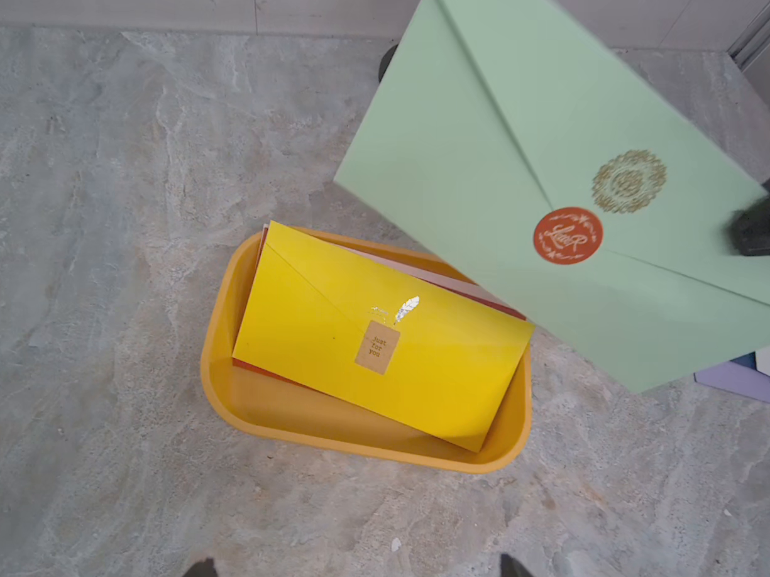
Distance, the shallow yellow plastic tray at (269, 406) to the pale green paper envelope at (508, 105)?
259 millimetres

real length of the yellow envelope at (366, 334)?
213 millimetres

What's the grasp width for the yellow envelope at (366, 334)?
105 millimetres

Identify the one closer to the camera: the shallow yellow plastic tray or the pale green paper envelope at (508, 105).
the pale green paper envelope

